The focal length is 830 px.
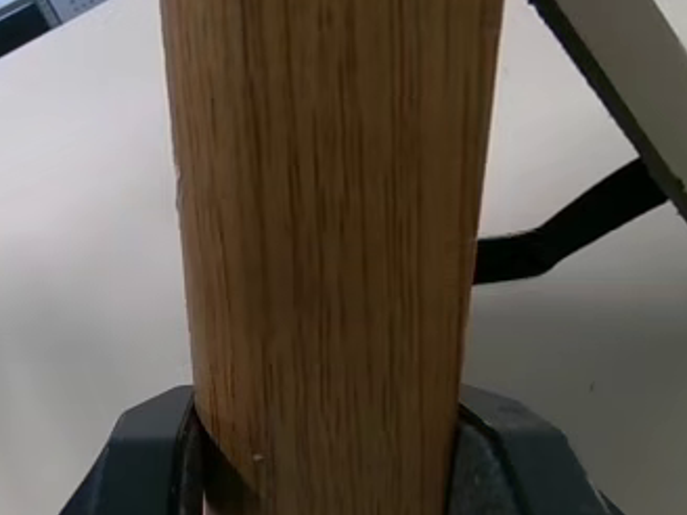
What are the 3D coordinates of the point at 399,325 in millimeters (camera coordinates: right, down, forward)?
(5, 6, 78)

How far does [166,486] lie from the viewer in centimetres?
7.1

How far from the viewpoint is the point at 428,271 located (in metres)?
0.076

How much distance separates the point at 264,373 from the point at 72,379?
0.153m

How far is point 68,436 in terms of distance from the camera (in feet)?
0.643

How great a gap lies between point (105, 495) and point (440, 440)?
0.109 ft

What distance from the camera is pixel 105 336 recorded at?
0.228m

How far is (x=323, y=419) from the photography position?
0.081 meters

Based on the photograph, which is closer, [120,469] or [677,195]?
[120,469]

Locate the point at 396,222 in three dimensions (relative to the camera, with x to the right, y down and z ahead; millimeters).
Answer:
(5, -3, 75)

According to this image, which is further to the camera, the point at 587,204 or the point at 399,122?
the point at 587,204

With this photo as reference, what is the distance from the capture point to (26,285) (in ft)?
0.891

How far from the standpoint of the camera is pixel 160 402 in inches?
3.42

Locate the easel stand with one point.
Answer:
[641, 59]

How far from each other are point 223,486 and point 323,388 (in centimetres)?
1.7

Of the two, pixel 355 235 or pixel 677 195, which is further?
pixel 677 195

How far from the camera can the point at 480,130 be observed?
74 millimetres

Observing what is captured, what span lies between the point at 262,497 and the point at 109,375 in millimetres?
138
